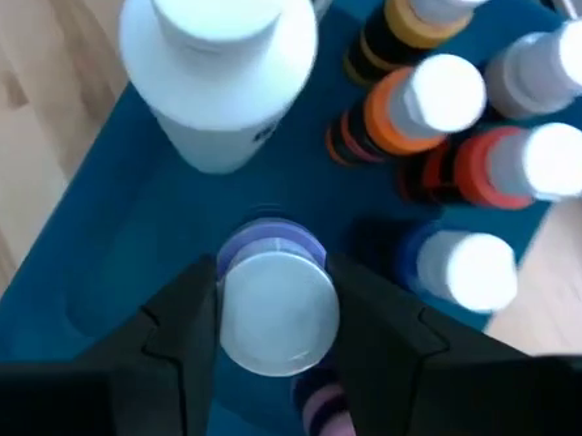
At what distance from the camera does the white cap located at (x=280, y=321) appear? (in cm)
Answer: 9.0 cm
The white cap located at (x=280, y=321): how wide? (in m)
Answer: 0.024 m
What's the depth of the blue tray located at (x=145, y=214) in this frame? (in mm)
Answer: 239 mm
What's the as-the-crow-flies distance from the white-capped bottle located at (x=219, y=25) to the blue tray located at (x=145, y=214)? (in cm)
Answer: 17.2 cm
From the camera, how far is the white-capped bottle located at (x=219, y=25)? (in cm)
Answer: 7.9 cm
